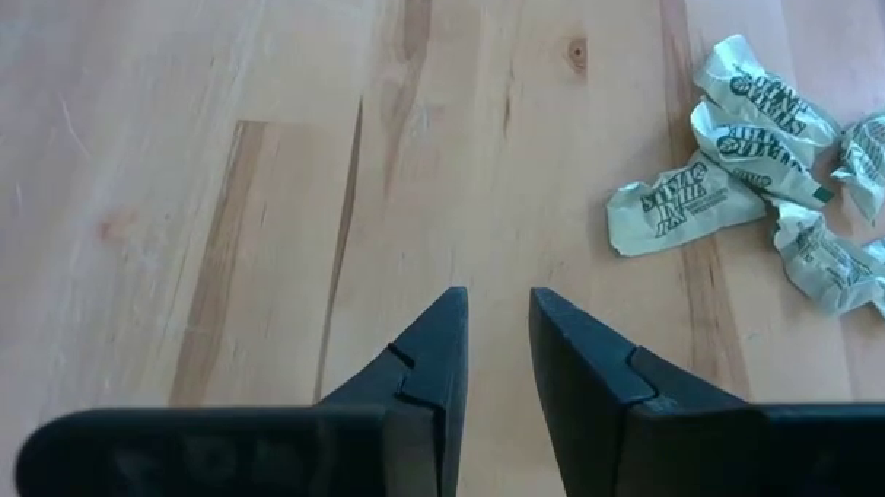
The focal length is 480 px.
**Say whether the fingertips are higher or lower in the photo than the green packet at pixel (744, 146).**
lower

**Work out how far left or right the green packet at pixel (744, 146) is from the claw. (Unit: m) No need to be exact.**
right 0.09 m

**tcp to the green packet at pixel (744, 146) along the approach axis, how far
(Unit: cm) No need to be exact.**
about 8 cm

